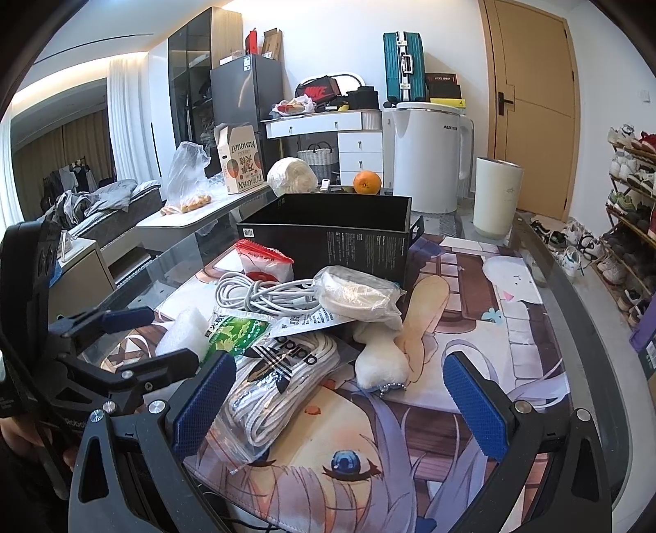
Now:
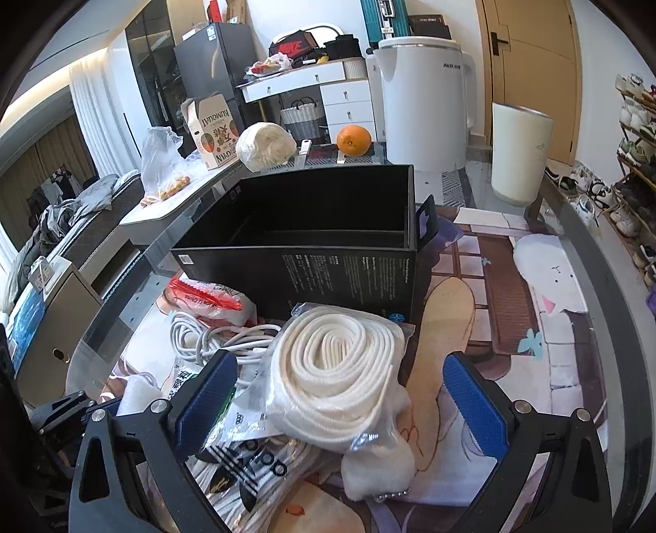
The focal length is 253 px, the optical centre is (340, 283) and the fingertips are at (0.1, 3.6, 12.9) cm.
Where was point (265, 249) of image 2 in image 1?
[316, 227]
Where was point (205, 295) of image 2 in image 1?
[268, 252]
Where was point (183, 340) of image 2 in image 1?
[229, 293]
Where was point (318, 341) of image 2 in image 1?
[348, 275]
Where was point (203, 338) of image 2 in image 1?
[254, 287]
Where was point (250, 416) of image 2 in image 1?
[293, 325]
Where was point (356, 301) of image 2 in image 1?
[369, 269]
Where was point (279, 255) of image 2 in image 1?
[325, 232]
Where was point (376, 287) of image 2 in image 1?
[383, 259]
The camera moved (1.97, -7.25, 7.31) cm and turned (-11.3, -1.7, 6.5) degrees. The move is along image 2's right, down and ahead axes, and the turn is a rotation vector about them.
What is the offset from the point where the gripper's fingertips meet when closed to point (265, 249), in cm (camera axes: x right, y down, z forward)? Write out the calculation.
In image 1: (316, 227)
Lens distortion: small
Without the rotation = (316, 227) rotated by (11.3, 1.7, -6.5) degrees = (313, 175)
Shift in y = 175 − 249 = -74 px
Pixels from centre = 175 − 283 = -108 px
Depth = (focal length × move down − pixels from centre × move ahead) / shift = (253 × (-7.25) − (-108) × 7.31) / (-74) = (-1834.25 − (-789.48)) / (-74) = -1044.77 / (-74) = 14.1 cm
Right of the camera ≈ -4.3 cm
Down from the camera ≈ -2.0 cm
Offset = (right, down, depth) − fingertips = (-4.3, -2.0, 14.1) − (0.1, 3.6, 12.9) = (-4.4, -5.6, 1.2) cm
Would the fingertips close on that exact spot? no
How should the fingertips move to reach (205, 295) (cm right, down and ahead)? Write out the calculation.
In image 1: (268, 252)
Lens distortion: large, but it has little effect on this depth
Without the rotation = (268, 252) rotated by (11.3, 1.7, -6.5) degrees = (267, 208)
Shift in y = 208 − 295 = -87 px
Pixels from centre = 208 − 283 = -75 px
Depth = (focal length × move down − pixels from centre × move ahead) / shift = (253 × (-7.25) − (-75) × 7.31) / (-87) = (-1834.25 − (-548.25)) / (-87) = -1286 / (-87) = 14.8 cm
Right of the camera ≈ -8.9 cm
Down from the camera ≈ 0.8 cm
Offset = (right, down, depth) − fingertips = (-8.9, 0.8, 14.8) − (0.1, 3.6, 12.9) = (-9.0, -2.8, 1.9) cm
Would the fingertips close on that exact spot? no
